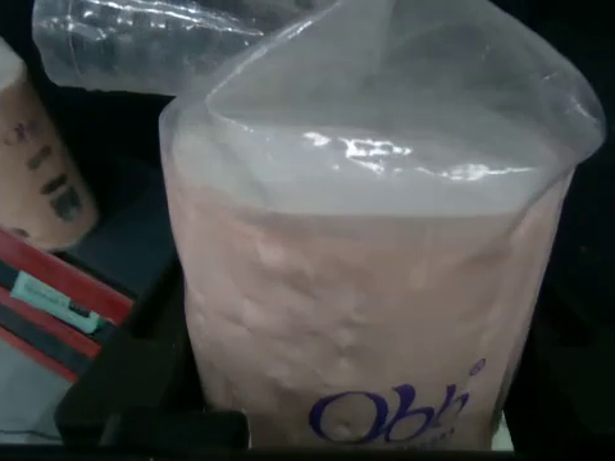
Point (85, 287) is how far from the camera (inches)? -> 15.9
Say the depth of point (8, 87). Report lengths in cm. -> 28.8
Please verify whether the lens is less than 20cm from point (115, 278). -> no
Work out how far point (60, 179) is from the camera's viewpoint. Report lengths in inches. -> 14.7
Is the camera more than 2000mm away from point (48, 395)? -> no
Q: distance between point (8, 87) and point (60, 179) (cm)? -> 10.2
